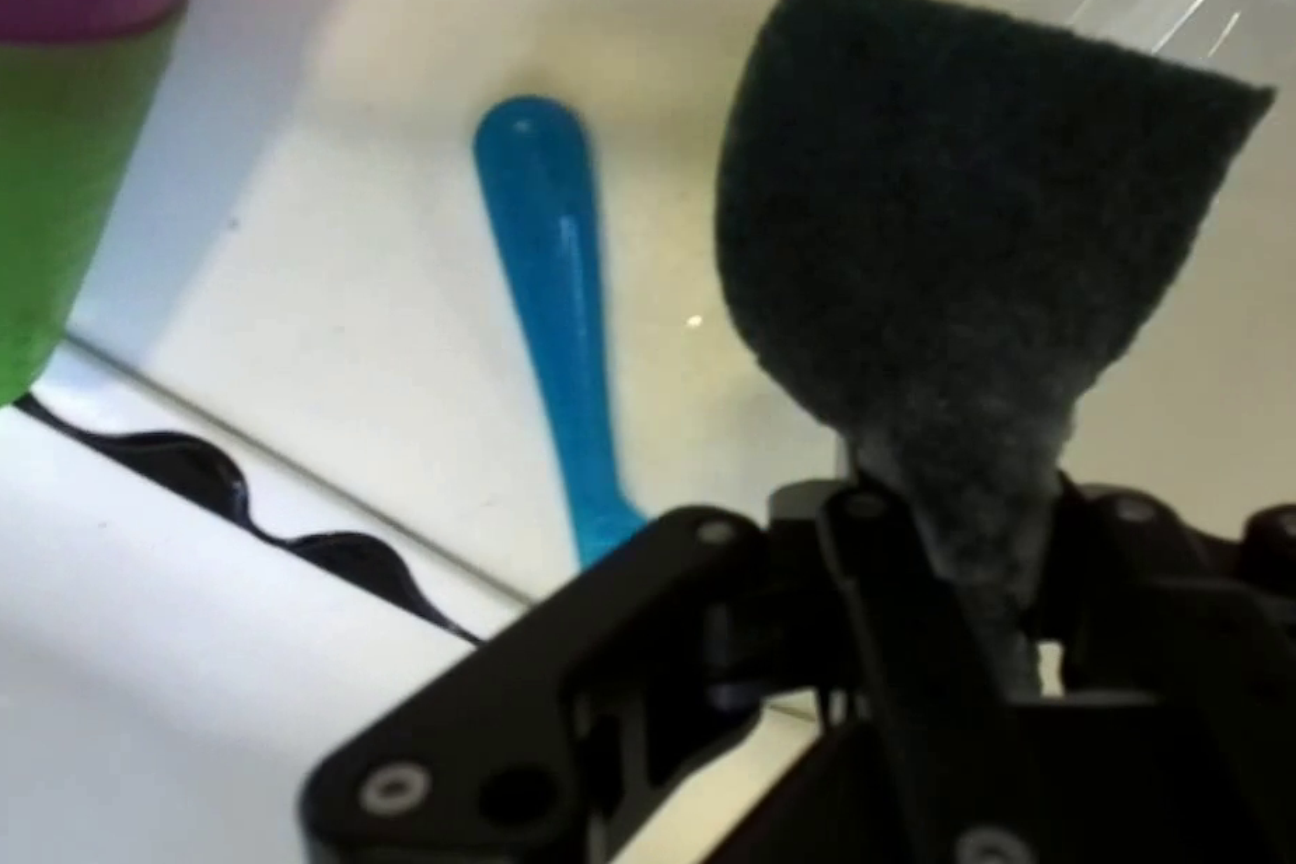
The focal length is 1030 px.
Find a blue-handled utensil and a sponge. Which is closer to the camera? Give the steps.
Blue-handled utensil: pixel (535, 172), depth ≈ 20.3 cm
Sponge: pixel (978, 158), depth ≈ 12.9 cm
Comparison: 12.9 < 20.3
Closer: sponge
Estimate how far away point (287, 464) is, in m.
0.232
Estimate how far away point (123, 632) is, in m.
0.246
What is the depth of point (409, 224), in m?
0.210
